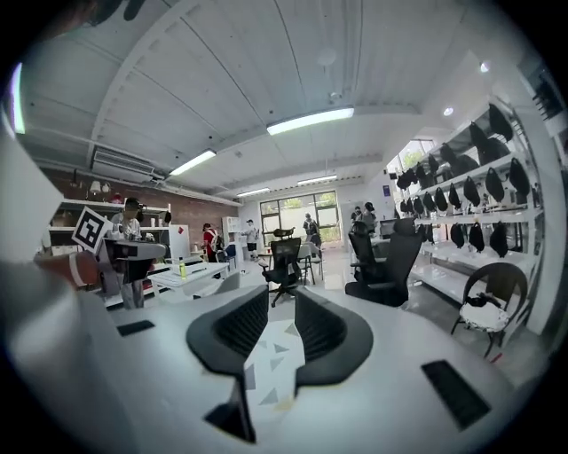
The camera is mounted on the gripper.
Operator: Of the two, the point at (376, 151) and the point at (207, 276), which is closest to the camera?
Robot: point at (207, 276)
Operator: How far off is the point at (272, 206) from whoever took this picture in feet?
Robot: 15.5
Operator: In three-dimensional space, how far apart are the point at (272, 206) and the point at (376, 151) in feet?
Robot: 11.8
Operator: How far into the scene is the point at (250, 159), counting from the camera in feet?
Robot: 9.4
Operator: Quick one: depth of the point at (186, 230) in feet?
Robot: 10.0
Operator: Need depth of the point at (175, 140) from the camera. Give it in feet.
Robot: 5.7
